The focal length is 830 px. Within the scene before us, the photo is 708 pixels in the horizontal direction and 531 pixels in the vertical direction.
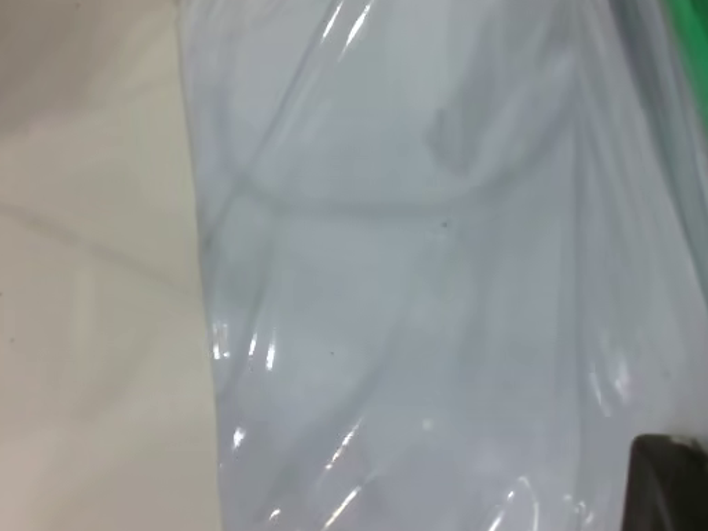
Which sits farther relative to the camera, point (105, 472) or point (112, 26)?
point (112, 26)

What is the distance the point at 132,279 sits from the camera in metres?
0.342

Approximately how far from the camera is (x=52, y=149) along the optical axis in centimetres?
40.0

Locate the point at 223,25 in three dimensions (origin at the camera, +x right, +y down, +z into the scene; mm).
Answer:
(-55, -102, 359)

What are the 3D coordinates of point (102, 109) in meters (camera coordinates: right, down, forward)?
(-0.115, -0.072, 0.390)

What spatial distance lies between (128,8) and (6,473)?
8.55 inches

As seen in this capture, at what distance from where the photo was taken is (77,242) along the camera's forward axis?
36.9 cm

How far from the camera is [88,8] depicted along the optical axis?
0.420 meters

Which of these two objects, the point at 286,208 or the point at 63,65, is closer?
the point at 286,208

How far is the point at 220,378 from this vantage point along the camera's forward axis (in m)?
0.300

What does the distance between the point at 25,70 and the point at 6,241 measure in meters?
0.096

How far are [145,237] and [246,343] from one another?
79mm

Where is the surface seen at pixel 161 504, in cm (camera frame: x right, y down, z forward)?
(-6.8, 8.4, 29.7)

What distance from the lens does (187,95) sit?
0.358 meters

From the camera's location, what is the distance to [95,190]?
0.373 metres

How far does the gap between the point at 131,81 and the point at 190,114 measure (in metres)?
0.050

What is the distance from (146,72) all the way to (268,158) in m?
0.098

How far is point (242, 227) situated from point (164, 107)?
85 mm

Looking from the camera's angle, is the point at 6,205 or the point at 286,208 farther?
the point at 6,205

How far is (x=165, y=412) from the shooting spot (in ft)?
1.017

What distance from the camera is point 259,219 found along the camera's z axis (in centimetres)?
31.2
